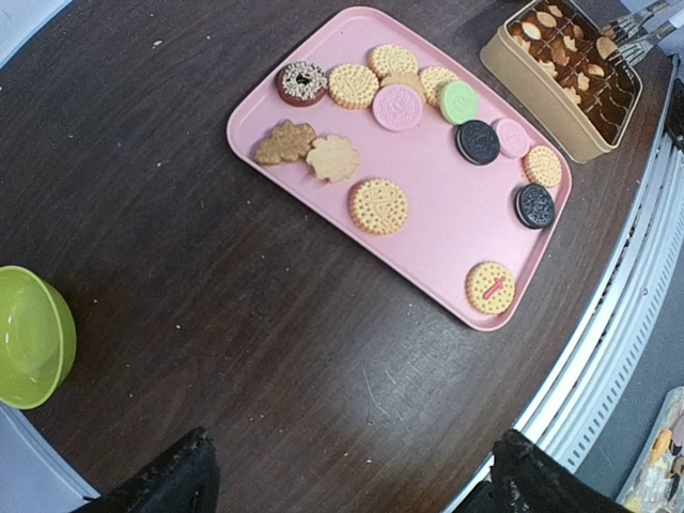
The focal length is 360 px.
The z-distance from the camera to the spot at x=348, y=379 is 289 millimeters.
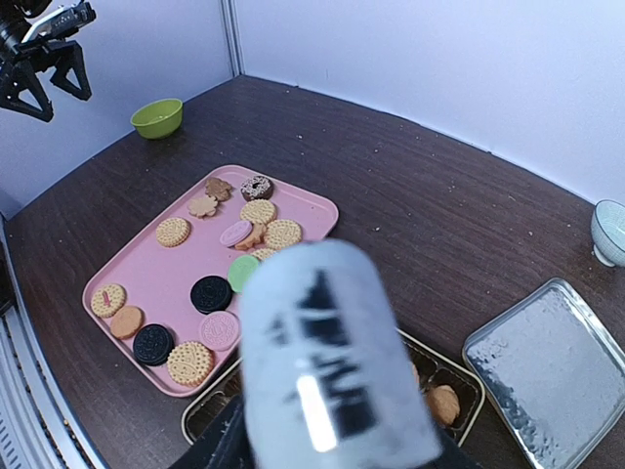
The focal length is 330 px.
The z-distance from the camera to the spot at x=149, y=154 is 571 millimeters.
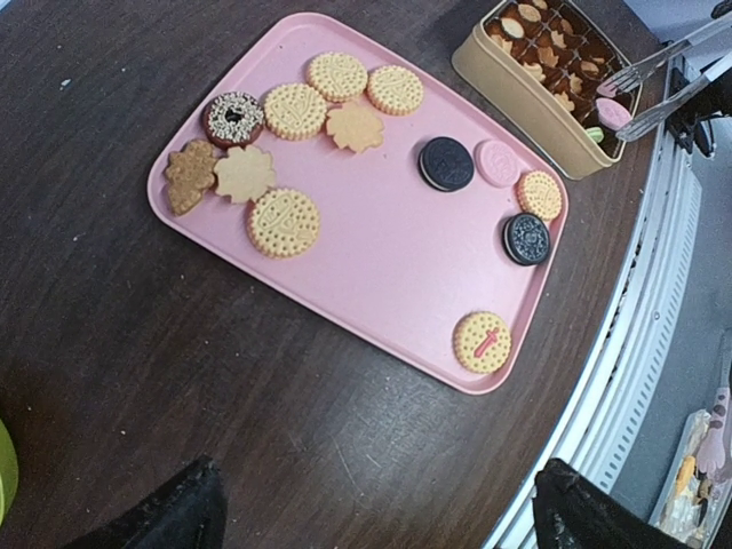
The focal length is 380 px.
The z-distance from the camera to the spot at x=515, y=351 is 293 millimeters.
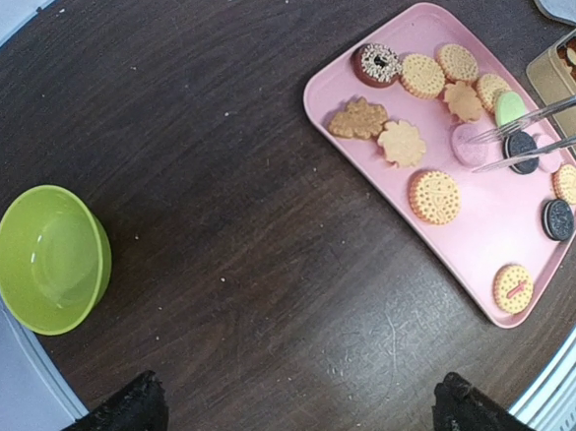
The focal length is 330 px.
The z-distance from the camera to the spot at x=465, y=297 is 270 millimeters.
